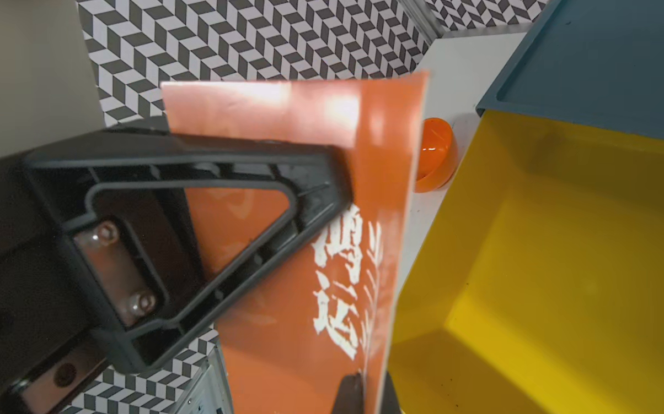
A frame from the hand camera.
Input: Camera-wise, the postcard @ (284, 344) or the drawer floor @ (617, 316), which is closer?
Output: the postcard
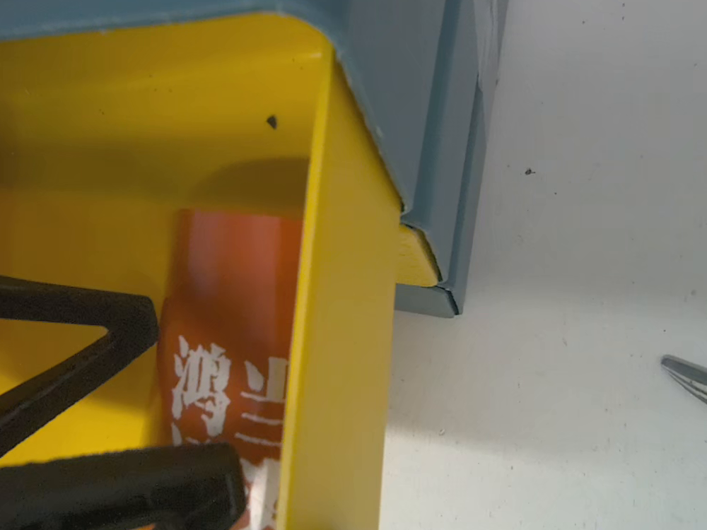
Input: Camera-wise, the spot at pixel (211, 6) or the yellow drawer @ (352, 358), which is closer?
Output: the spot at pixel (211, 6)
